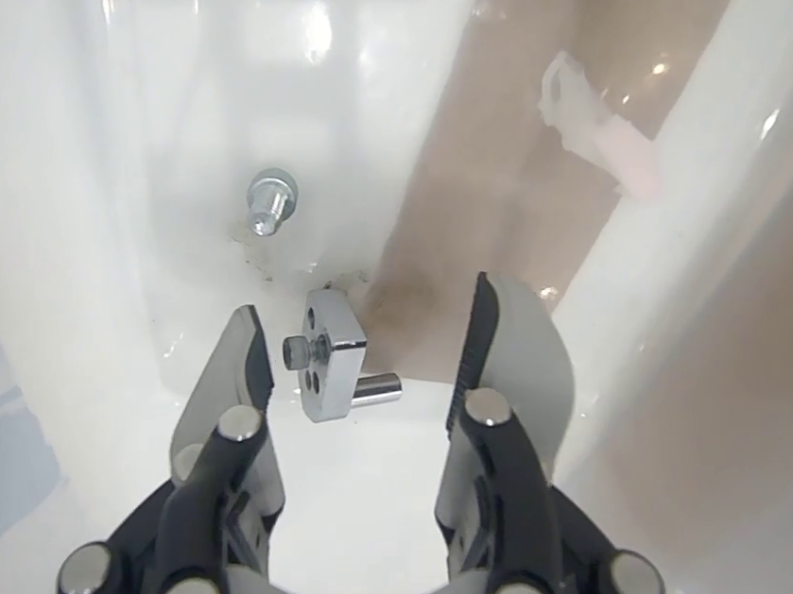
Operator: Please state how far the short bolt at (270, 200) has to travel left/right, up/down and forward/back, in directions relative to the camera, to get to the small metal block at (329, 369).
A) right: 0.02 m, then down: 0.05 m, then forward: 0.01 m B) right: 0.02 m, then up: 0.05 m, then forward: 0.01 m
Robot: A
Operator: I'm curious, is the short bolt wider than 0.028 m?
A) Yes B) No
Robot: B
